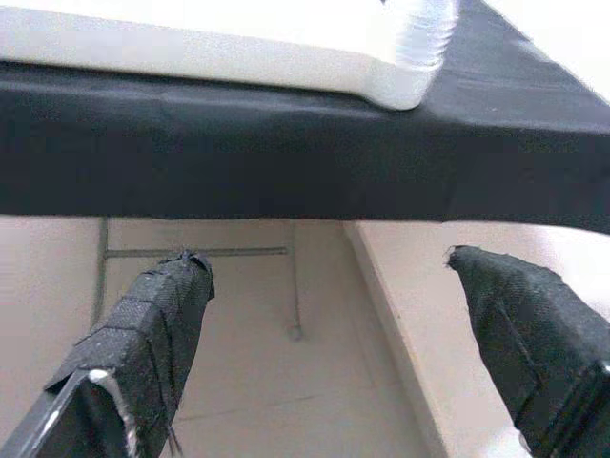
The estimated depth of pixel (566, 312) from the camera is 6.9 cm.
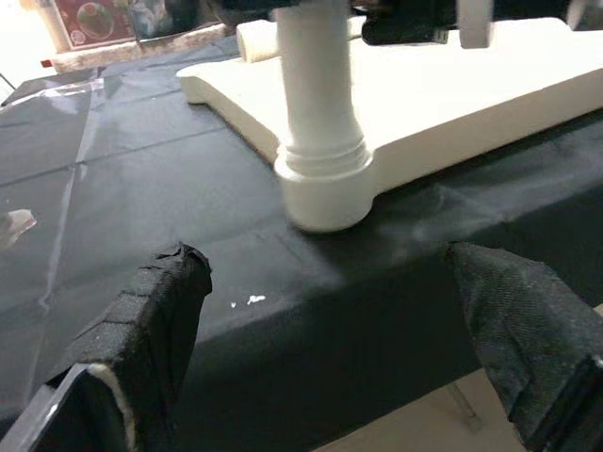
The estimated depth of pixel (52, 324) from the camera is 18.5 cm.
